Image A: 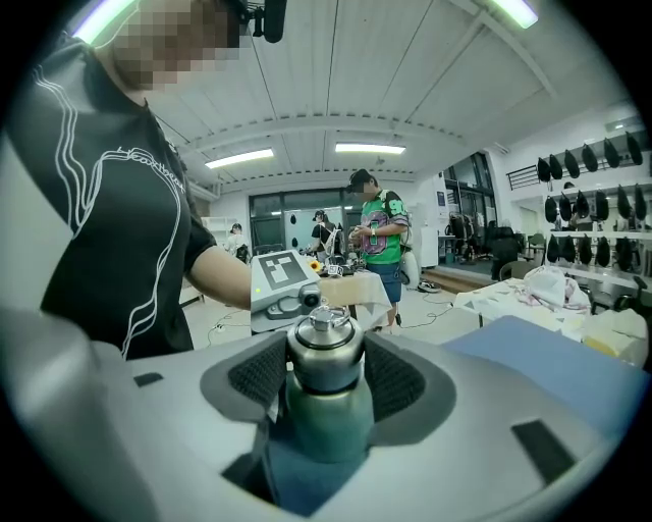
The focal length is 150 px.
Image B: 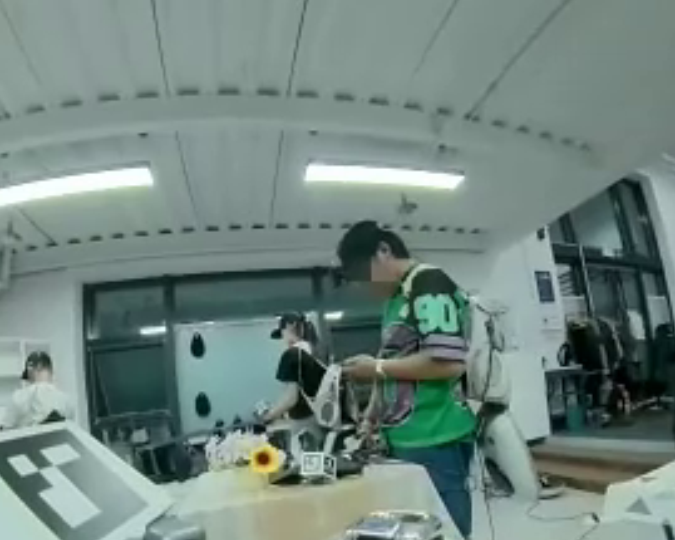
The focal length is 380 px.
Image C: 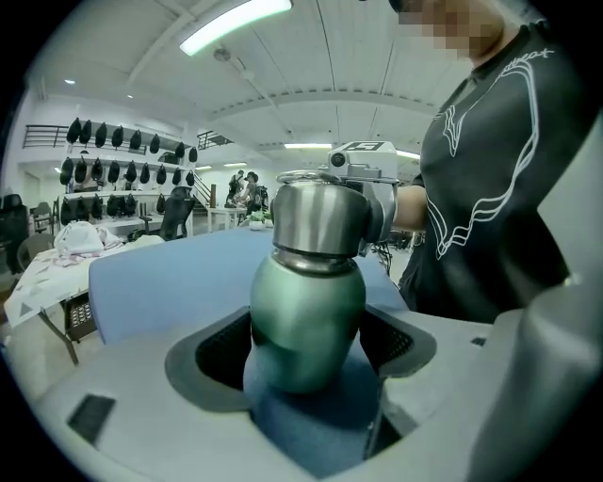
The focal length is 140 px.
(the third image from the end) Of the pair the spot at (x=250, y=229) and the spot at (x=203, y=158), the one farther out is the spot at (x=250, y=229).
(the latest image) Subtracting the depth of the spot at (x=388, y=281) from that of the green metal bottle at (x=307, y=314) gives -0.21 meters.
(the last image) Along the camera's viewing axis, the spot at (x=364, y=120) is 2.26 meters out.
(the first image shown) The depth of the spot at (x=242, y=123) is 1.64 meters.
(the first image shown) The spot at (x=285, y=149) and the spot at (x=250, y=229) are 2.33 meters apart.
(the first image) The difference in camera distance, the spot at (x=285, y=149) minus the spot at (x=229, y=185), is -1.02 meters.
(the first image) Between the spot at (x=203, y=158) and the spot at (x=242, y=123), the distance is 1.23 meters.
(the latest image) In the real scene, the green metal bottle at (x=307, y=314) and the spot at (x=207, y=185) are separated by 6.98 meters, point to point.
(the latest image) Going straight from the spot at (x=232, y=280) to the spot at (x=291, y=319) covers 0.20 meters.
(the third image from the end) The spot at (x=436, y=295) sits 2.30 meters from the camera.
